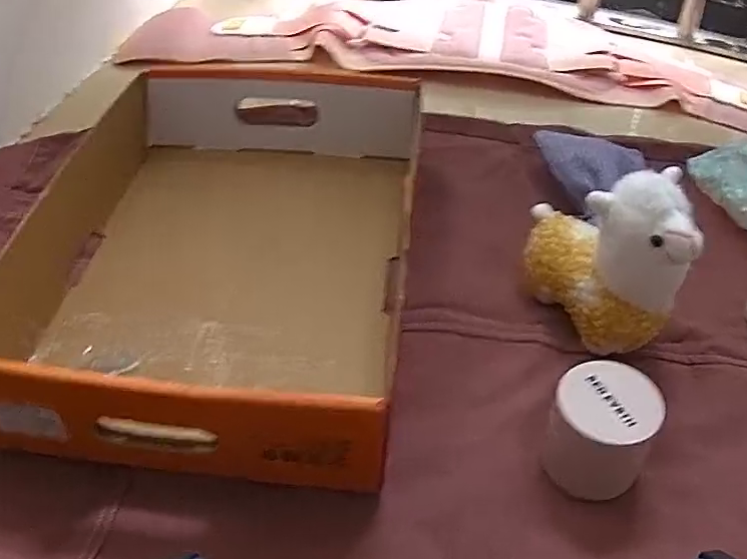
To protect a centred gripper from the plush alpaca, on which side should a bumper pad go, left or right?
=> right
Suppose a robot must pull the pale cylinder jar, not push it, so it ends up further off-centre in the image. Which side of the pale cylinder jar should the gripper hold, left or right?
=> right
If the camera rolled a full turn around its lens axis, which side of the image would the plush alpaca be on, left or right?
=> right
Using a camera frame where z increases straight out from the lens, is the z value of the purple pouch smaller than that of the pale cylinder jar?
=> no
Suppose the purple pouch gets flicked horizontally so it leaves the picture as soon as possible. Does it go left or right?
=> right
